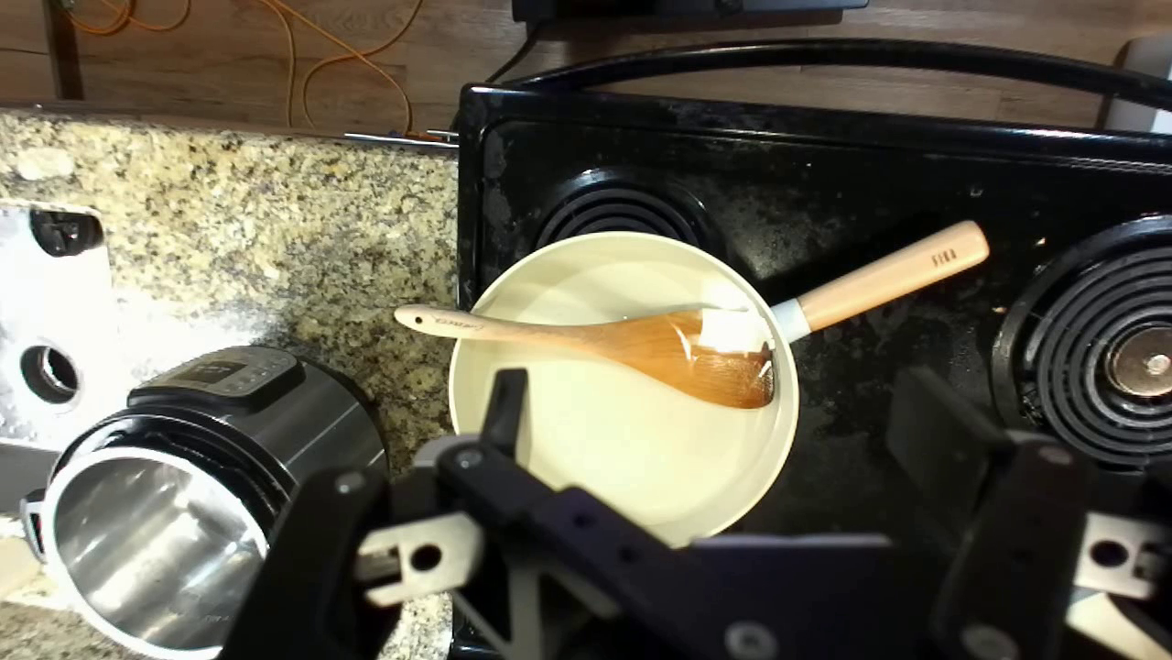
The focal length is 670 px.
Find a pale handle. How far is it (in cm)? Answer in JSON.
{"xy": [941, 255], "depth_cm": 49.1}
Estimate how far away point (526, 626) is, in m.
0.10
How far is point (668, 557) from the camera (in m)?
0.09
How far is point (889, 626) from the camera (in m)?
0.08
